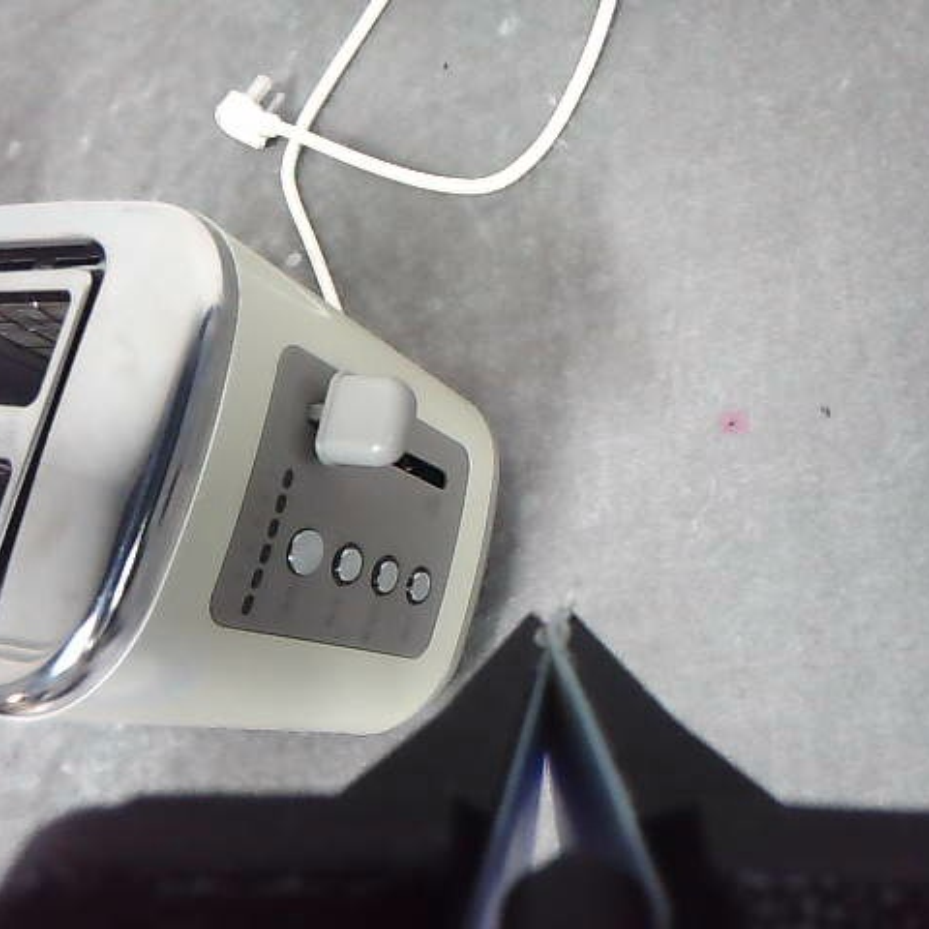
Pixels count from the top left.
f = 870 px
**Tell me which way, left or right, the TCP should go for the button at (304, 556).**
left

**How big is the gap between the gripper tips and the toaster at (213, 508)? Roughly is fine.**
5 in

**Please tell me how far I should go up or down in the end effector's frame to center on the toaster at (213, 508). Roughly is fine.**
down: 1 in

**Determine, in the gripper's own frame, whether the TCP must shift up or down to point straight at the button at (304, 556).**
down

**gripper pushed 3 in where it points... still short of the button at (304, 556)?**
yes

